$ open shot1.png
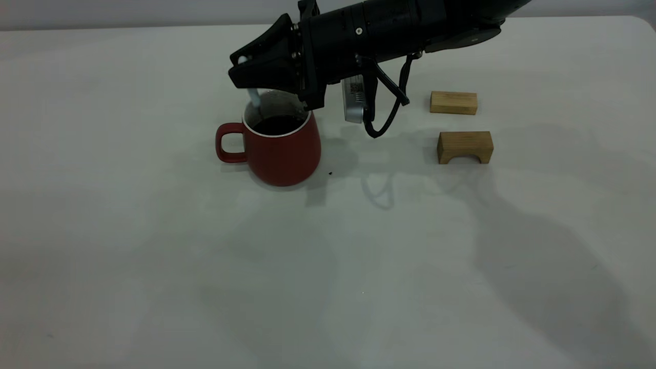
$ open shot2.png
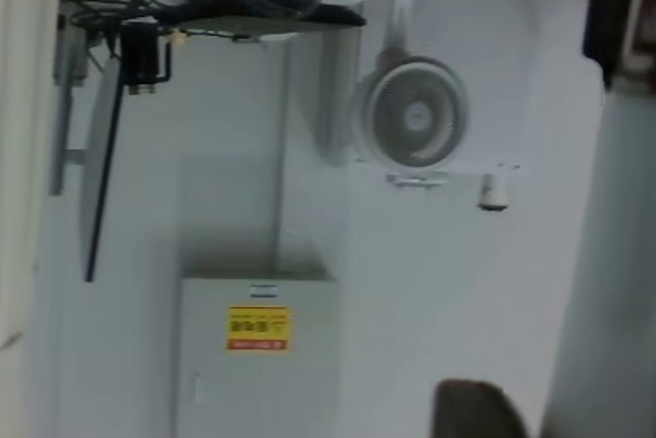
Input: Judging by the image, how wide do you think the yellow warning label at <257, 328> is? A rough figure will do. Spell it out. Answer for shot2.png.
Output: Fourteen centimetres
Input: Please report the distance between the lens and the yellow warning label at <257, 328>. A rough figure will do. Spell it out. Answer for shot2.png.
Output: Two hundred thirteen centimetres
